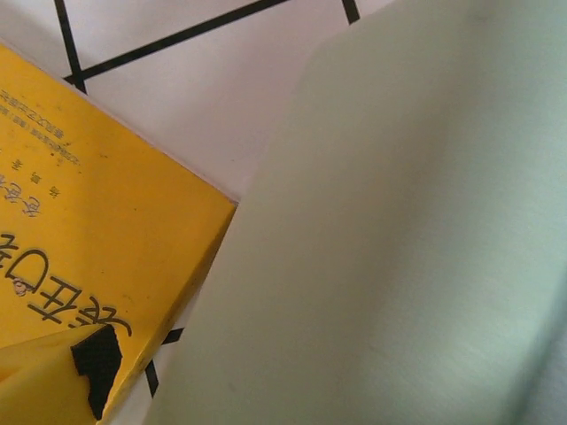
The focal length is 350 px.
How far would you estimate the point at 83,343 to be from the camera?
8.0 centimetres

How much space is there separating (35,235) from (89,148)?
3.5cm

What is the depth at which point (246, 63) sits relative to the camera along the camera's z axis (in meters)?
0.118

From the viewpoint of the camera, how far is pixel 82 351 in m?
0.079

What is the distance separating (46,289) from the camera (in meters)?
0.114

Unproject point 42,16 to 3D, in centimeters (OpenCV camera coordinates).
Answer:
(-9.1, -7.5, 13.2)

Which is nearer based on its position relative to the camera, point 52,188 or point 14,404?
point 14,404

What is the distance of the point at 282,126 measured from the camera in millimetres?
113

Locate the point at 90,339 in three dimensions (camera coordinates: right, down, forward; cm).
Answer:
(-4.6, 3.0, 8.3)

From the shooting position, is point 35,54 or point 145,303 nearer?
point 145,303

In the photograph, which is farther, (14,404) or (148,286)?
(148,286)

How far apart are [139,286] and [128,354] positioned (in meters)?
0.022

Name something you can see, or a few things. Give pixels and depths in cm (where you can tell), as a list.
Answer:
- pale-green case [399, 221]
- yellow book [97, 238]: 11.2 cm

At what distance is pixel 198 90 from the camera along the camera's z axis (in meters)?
0.121

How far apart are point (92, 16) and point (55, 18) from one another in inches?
0.61

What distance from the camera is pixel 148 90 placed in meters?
0.124

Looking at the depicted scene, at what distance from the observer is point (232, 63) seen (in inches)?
4.68
